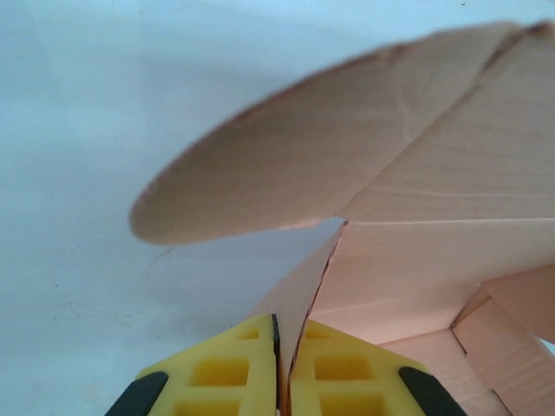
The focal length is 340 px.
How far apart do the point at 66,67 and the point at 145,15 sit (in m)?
0.067

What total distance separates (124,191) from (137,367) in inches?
3.45

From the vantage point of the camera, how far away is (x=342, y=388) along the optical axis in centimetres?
5.8

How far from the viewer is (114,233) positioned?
17.2cm

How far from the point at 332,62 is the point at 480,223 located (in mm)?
210

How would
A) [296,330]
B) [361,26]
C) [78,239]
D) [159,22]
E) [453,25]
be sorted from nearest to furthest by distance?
1. [296,330]
2. [78,239]
3. [159,22]
4. [361,26]
5. [453,25]

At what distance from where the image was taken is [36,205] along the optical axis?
166 millimetres

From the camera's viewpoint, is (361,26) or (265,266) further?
(361,26)

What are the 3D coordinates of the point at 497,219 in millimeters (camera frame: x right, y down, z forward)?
(65, 4, 100)

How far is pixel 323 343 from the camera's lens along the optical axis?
0.242ft

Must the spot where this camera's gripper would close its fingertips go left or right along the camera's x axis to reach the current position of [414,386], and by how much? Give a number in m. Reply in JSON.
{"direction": "right", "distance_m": 0.022}

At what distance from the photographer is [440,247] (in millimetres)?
109

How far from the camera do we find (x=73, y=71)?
0.649ft

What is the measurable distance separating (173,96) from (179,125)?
21 millimetres

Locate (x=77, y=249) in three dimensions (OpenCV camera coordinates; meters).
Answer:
(-0.097, 0.020, 0.165)

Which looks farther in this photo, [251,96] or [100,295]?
[251,96]

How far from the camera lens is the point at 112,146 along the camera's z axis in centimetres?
18.8

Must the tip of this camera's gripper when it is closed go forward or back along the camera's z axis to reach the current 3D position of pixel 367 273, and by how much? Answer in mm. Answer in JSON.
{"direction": "forward", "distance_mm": 23}

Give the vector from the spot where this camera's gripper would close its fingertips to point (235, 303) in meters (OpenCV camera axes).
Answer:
(-0.024, 0.016, 0.085)

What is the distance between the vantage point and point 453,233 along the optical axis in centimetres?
10.1

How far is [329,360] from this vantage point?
71 millimetres

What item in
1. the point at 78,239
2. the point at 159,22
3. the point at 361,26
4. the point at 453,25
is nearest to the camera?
the point at 78,239

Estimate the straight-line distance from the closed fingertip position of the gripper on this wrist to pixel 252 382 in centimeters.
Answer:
3.5

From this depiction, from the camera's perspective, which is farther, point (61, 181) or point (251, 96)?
point (251, 96)

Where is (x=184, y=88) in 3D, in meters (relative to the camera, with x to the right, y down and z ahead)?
(-0.060, -0.076, 0.217)

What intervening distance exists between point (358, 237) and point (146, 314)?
119mm

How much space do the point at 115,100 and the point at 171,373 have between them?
182 mm
